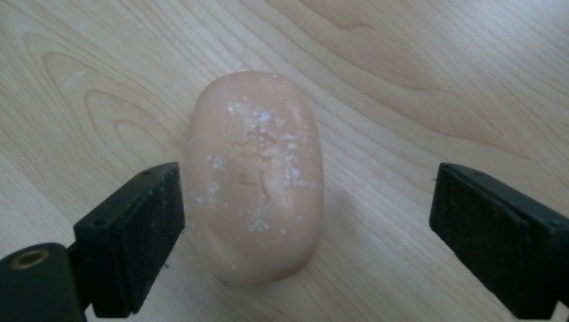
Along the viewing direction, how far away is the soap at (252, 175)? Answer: 11.4 centimetres
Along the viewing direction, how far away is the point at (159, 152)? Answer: 14.1 centimetres
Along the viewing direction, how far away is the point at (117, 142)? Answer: 14.0 centimetres
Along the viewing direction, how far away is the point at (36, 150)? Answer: 13.8 centimetres
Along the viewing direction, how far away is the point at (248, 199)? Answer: 11.2 centimetres
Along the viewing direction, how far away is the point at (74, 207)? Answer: 13.4 centimetres
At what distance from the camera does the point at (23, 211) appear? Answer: 13.2 centimetres
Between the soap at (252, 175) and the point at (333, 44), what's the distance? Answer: 8.9 centimetres
